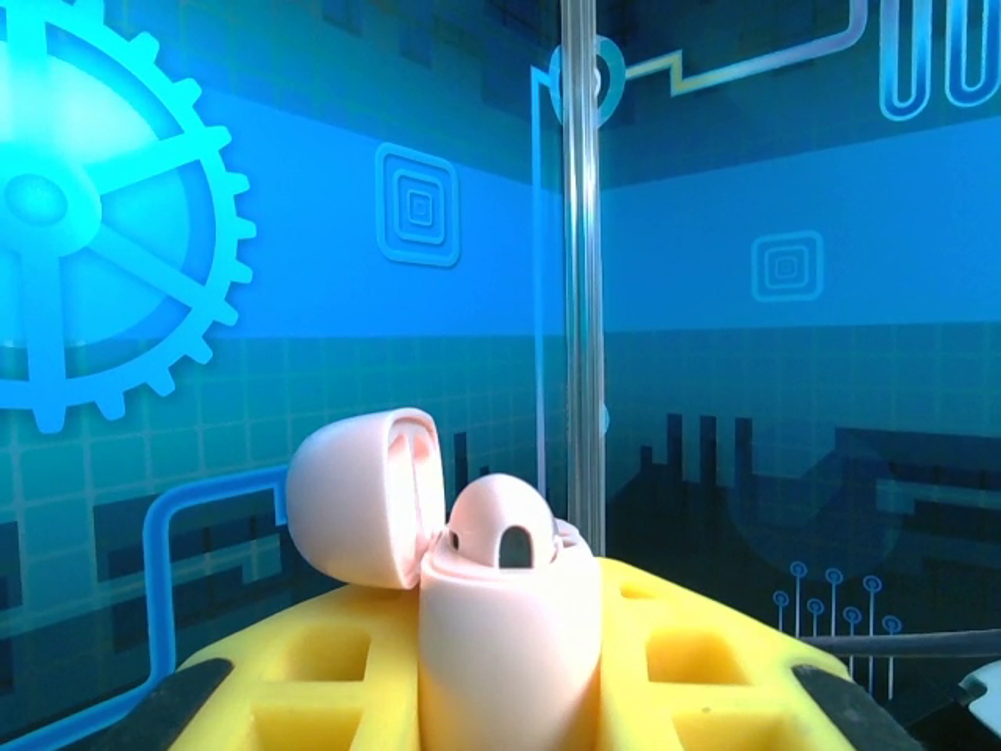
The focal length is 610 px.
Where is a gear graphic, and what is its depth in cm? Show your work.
Pixel: (53, 196)
Opposite edges: (128, 39), (128, 390)
Size in the image = 390 - 39 = 351 px
Real size ≈ 24.3 cm
Depth = focal length · real size / size in the image = 610 · 24.3 / 351 = 42.2 cm
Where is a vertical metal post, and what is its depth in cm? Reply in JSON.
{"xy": [582, 226], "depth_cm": 81.2}
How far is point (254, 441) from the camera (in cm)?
49.1
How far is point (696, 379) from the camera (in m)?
0.753
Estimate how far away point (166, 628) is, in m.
0.438
